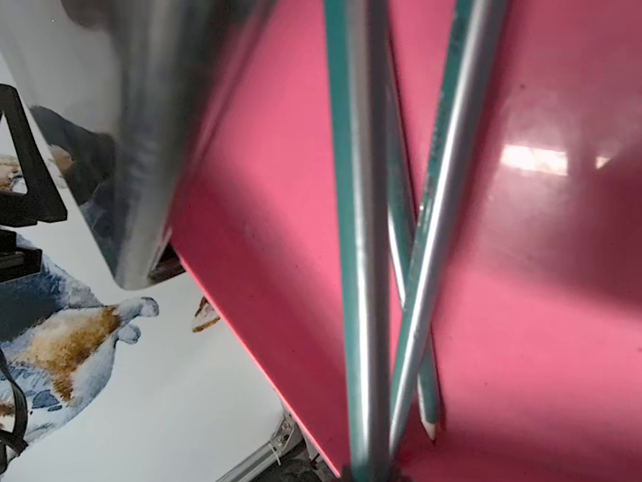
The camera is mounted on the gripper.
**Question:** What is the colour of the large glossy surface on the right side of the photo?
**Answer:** Pink

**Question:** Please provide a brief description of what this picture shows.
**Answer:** The picture shows teal and silver pencils over a glossy pink surface, with a blurry grey object at the upper left and a white surface bearing blue and brown painted designs beside it.

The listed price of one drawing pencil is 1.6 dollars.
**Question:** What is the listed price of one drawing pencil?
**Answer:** 1.6 dollars

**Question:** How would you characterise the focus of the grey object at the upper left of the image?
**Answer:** Blurry and out of focus

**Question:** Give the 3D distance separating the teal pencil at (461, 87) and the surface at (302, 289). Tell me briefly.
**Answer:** As the crow flies, the teal pencil at (461, 87) to the surface at (302, 289) is 12 centimetres.

